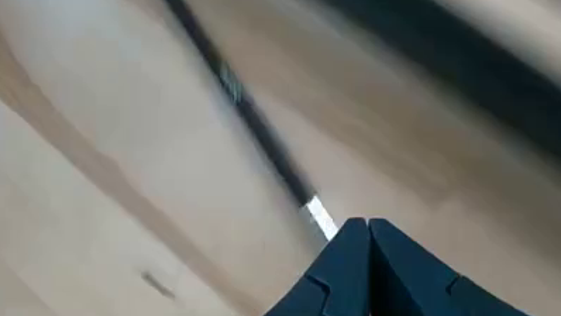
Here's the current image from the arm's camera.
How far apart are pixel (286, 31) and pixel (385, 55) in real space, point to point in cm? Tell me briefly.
Roughly 3 centimeters in a straight line.

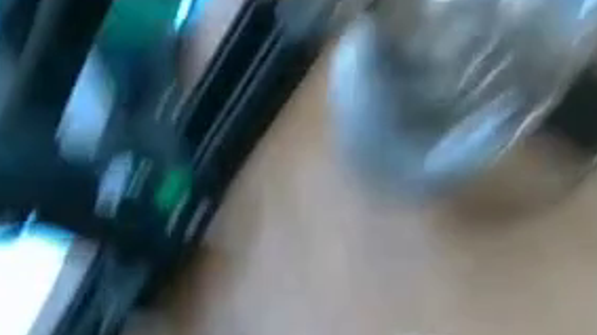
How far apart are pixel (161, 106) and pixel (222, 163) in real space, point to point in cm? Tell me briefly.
Roughly 9 centimeters in a straight line.

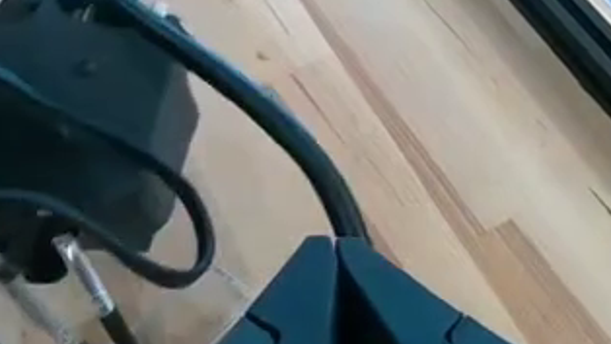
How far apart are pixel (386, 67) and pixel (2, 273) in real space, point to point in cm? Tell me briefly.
Roughly 20 centimeters in a straight line.

